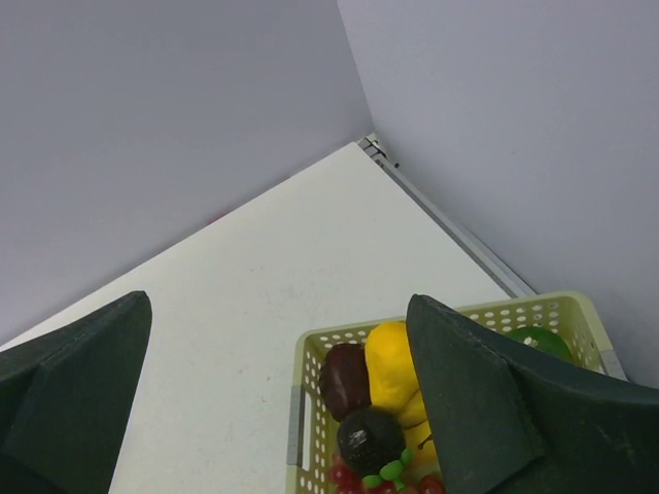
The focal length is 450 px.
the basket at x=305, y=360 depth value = 19.5 inches
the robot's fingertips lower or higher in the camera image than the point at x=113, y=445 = higher
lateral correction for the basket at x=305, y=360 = right
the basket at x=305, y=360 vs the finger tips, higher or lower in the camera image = lower
